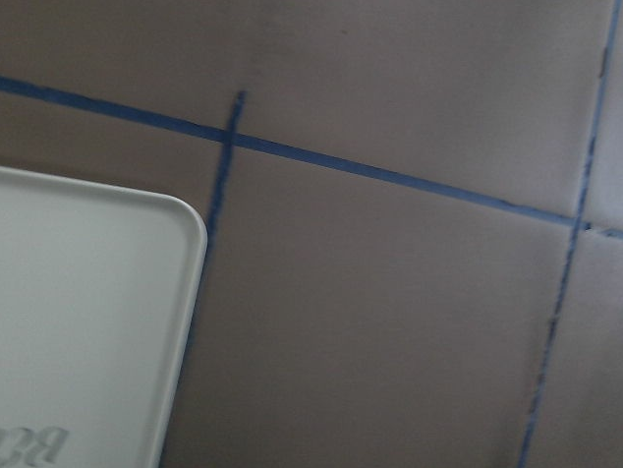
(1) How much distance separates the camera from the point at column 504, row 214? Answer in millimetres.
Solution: About 465 millimetres.
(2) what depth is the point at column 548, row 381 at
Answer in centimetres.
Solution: Depth: 49.9 centimetres.
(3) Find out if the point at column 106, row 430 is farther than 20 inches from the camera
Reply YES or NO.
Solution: NO
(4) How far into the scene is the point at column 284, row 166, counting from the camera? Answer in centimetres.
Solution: Depth: 37.9 centimetres.
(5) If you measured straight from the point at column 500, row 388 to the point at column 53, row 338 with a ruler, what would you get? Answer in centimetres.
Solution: roughly 41.7 centimetres
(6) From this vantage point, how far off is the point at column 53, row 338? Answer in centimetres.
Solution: It's about 32.1 centimetres away.
